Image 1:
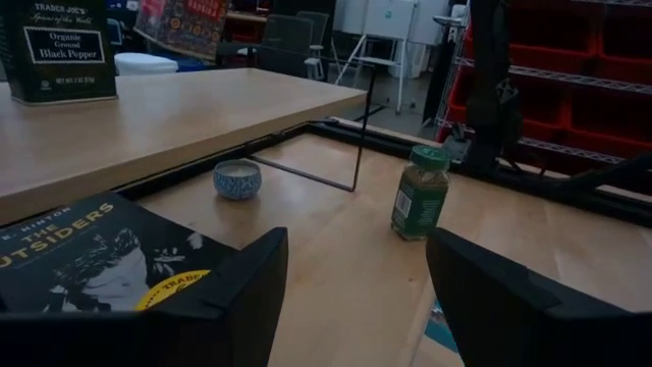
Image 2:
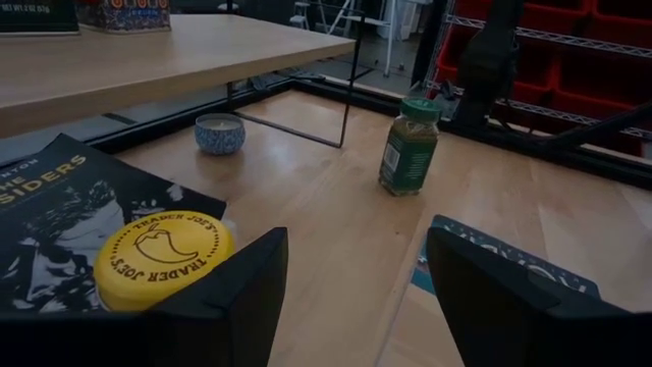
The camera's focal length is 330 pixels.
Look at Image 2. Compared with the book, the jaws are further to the right in the image.
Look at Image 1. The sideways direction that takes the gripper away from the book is right.
